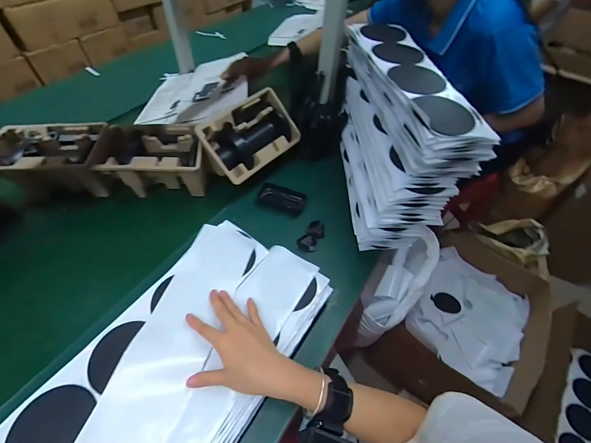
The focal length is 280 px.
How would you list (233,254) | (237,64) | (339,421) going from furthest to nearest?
1. (237,64)
2. (233,254)
3. (339,421)

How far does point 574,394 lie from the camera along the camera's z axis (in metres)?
0.972

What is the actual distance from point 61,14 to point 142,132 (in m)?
1.368

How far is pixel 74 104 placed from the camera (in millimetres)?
961

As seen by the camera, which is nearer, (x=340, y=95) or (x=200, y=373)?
(x=200, y=373)

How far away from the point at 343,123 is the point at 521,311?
974 millimetres

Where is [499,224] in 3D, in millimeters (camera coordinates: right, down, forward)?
(907, 16, 1252)

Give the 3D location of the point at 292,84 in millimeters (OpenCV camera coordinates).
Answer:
(-9, -454, 937)

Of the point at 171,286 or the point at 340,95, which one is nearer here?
the point at 171,286

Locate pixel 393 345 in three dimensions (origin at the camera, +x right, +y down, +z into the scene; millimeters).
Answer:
(349, 442, 1004)

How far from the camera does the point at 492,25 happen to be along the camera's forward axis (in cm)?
60.0

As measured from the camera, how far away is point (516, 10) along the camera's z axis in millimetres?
605

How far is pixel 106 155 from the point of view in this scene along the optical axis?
600 millimetres

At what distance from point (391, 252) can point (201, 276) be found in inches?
26.59

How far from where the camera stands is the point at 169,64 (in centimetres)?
104.2

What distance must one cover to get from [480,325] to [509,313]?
0.139 m

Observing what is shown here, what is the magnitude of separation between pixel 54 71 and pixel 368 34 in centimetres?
171.6

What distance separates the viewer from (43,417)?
341mm

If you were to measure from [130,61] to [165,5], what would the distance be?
0.934 ft

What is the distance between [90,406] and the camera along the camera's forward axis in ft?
1.150

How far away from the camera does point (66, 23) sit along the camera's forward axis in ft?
4.668

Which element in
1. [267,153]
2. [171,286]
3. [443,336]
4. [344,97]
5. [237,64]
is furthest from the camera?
[443,336]

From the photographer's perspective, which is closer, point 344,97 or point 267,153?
point 267,153
